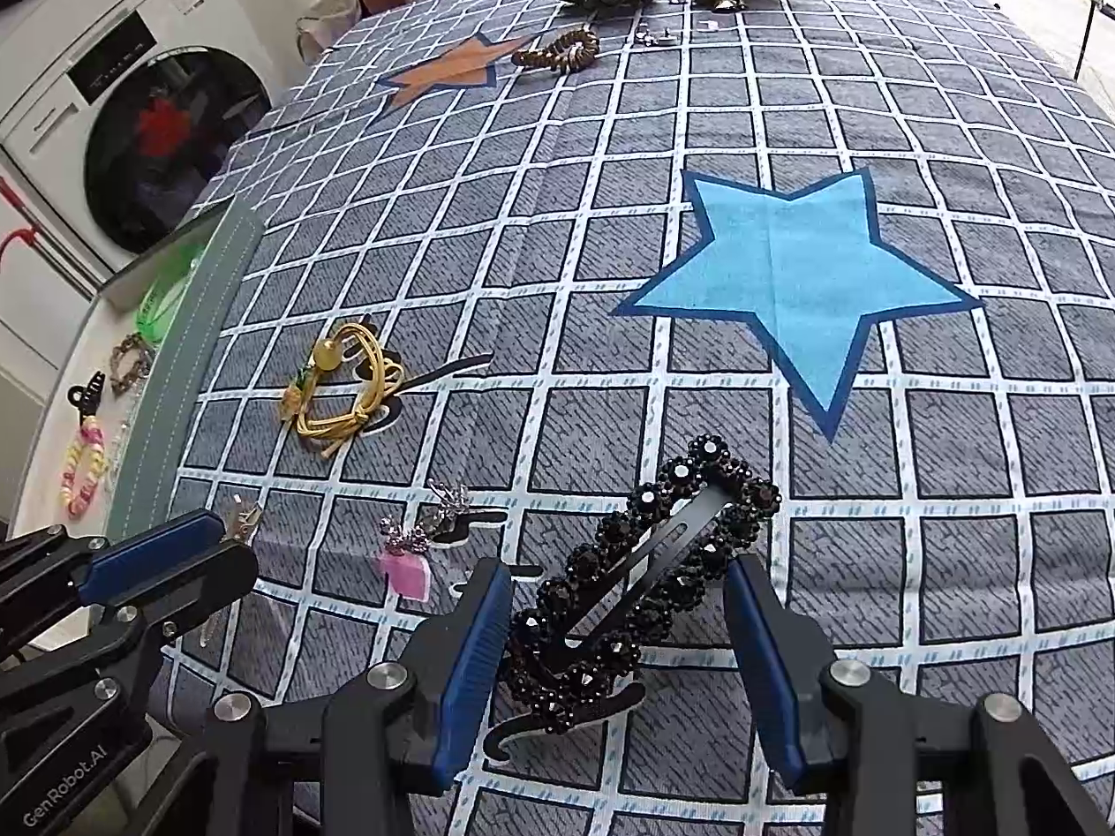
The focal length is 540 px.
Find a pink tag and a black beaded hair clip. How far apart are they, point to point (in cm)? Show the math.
Pink tag: at (406, 571), depth ≈ 16.2 cm
Black beaded hair clip: at (558, 679), depth ≈ 11.1 cm
Gap in the image plane ≈ 5.5 cm
Depth gap = 16.2 - 11.1 = 5.1 cm
Total distance = sqrt(gap in the image plane^2 + depth gap^2) = sqrt(5.5^2 + 5.1^2) = 7.5 cm
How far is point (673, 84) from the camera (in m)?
0.267
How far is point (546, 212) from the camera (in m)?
0.227
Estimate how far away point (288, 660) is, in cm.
15.5
